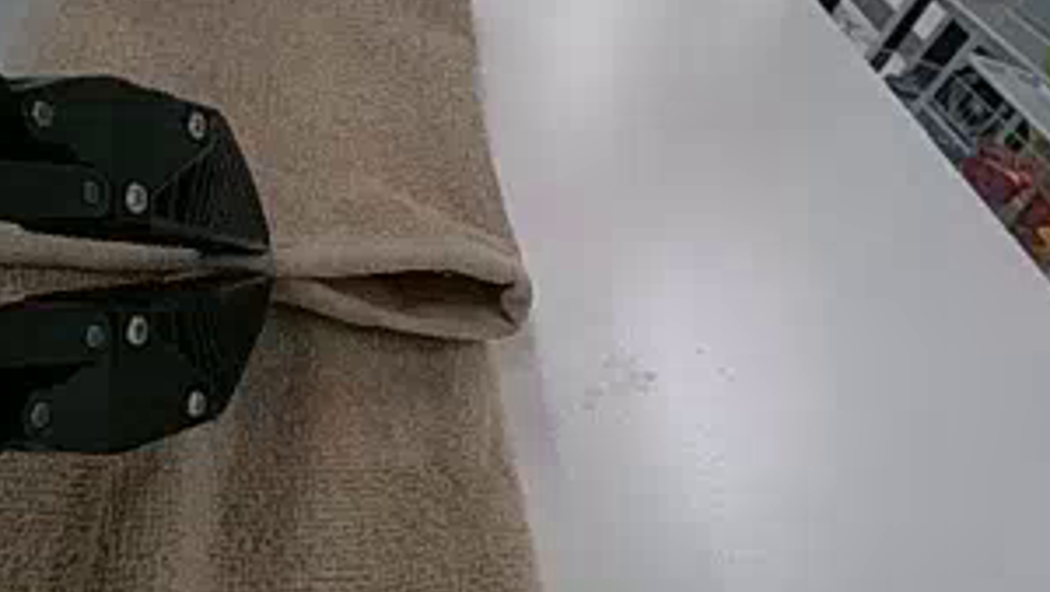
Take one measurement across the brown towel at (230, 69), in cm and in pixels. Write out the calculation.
Physical size ≈ 16.4 cm
Edge pixels: (32, 5), (488, 152)
Size in pixels = sqrt((488 - 32)^2 + (152 - 5)^2) = 479 px
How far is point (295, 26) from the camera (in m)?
0.297
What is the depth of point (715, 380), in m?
0.270
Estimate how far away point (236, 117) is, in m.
0.253
